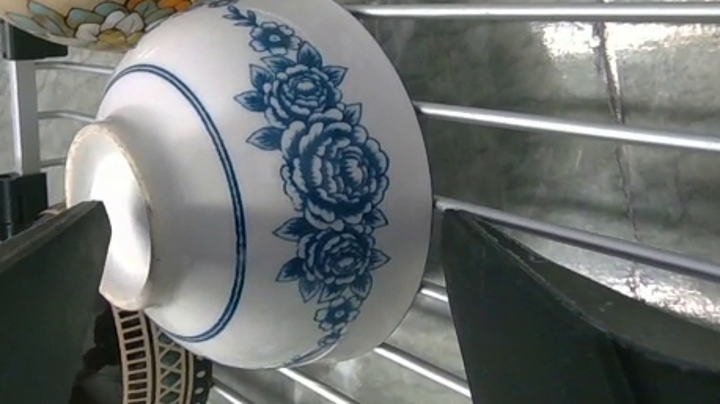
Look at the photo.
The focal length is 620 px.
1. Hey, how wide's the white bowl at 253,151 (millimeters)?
Approximately 82 mm.
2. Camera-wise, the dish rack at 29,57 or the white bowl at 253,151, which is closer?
The white bowl sits closer.
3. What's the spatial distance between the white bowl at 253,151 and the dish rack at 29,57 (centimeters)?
approx 18.2 cm
